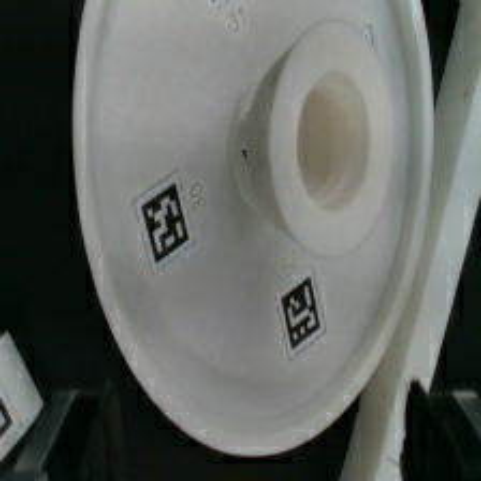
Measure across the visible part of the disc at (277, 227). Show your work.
Real size ≈ 19.5 cm
Endpoints: (84, 227), (421, 227)
Size in the image = 421 - 84 = 337 px
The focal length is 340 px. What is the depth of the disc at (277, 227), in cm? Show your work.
Distance from the camera = focal length × real size / size in the image = 340 × 19.5 / 337 = 19.7 cm
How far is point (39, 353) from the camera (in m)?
0.191
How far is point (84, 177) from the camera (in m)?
0.173
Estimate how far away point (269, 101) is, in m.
0.110
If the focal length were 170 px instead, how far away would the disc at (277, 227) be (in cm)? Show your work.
Distance from the camera = focal length × real size / size in the image = 170 × 19.5 / 337 = 9.8 cm
